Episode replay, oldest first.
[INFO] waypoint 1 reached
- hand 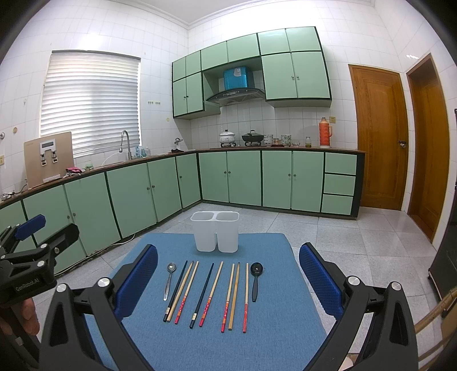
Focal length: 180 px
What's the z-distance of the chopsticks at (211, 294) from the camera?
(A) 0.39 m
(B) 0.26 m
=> A
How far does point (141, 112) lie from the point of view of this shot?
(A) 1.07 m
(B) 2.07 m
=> B
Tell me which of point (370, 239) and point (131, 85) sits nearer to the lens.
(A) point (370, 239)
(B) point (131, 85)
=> A
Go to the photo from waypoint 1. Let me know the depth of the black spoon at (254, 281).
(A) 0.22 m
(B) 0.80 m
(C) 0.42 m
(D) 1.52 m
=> C
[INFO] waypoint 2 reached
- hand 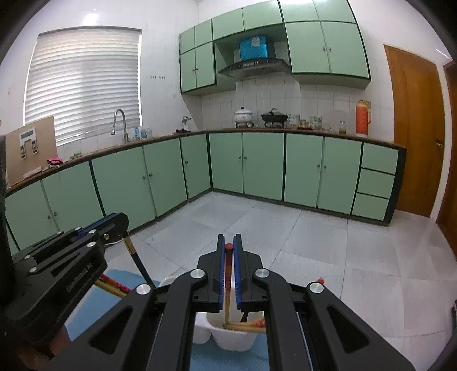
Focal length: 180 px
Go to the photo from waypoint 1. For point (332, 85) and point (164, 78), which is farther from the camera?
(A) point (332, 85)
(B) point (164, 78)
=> B
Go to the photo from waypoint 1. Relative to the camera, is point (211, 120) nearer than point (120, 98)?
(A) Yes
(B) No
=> B
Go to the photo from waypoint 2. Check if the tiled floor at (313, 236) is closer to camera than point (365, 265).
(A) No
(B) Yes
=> A
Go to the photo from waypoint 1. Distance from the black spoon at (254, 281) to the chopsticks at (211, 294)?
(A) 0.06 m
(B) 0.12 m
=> B
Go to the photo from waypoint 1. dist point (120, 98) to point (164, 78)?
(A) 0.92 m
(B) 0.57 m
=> A
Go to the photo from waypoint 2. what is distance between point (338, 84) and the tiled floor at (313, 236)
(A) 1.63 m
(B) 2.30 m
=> A
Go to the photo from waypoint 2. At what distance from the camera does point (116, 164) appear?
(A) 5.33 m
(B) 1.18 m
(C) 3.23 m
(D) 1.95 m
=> B
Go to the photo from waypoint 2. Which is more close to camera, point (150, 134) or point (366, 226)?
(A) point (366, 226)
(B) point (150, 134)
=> A
